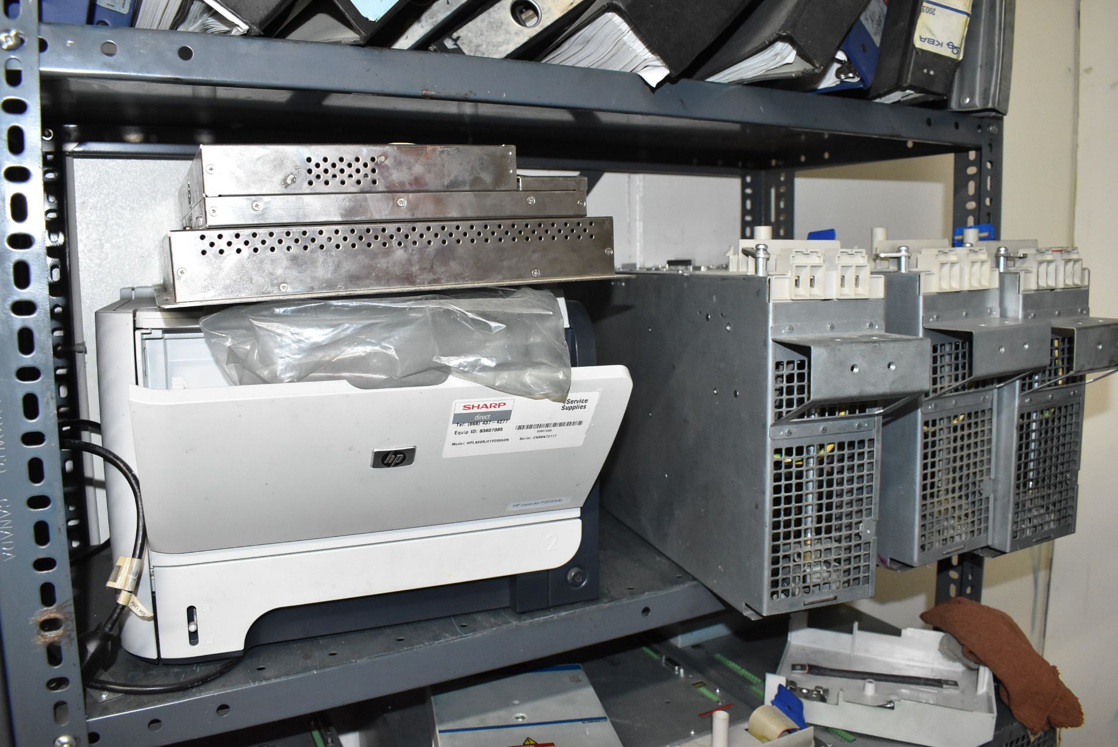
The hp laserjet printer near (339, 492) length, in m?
0.363 meters
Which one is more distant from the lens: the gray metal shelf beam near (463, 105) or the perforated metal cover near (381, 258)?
The gray metal shelf beam
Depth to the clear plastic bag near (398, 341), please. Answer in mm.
692 millimeters
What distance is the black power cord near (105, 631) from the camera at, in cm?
71.3 centimeters
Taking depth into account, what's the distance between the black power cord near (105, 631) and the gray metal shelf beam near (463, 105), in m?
0.505 meters
